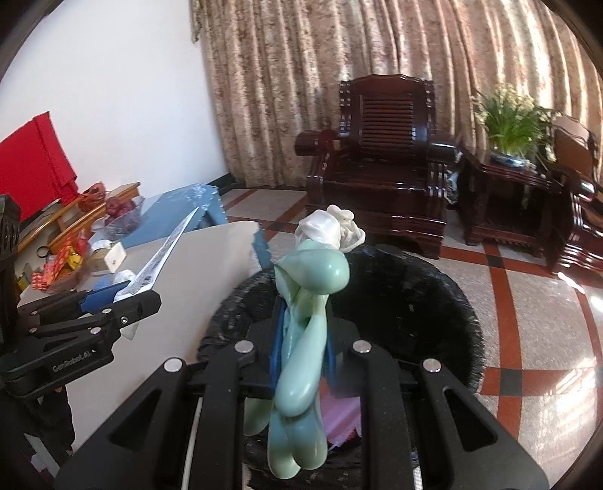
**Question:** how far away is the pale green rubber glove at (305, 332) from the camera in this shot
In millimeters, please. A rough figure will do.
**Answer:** The pale green rubber glove at (305, 332) sits about 87 millimeters away.

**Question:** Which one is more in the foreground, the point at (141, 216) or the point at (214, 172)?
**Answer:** The point at (141, 216) is closer to the camera.

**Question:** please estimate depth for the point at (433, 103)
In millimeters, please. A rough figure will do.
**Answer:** Around 1107 millimeters.

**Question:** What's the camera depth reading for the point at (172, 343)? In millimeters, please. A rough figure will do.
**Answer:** Its depth is about 282 millimeters.

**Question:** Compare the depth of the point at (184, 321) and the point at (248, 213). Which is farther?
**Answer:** The point at (248, 213) sits farther back.

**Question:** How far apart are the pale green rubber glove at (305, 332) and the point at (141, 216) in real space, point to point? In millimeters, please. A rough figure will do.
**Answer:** My estimate is 1010 millimeters.

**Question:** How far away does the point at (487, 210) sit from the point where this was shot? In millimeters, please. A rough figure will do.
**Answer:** Somewhere near 1120 millimeters.

